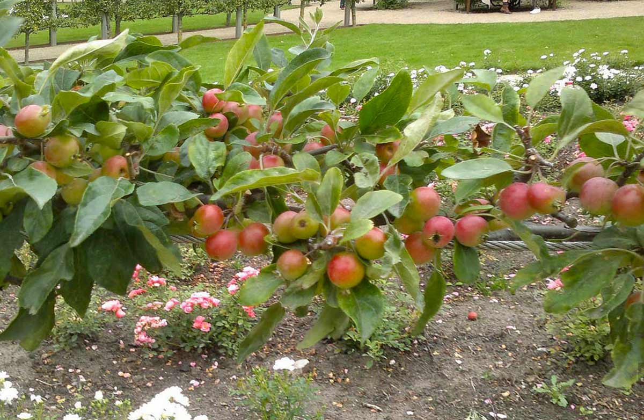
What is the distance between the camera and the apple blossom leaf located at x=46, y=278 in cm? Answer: 113.2
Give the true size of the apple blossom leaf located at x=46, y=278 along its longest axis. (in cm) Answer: 8.7
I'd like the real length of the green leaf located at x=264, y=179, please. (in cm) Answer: 11.1
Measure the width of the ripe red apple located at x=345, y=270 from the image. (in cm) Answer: 3.9
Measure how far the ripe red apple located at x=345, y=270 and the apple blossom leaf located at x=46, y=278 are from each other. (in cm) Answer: 35.3
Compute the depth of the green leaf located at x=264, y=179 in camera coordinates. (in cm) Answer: 98.9
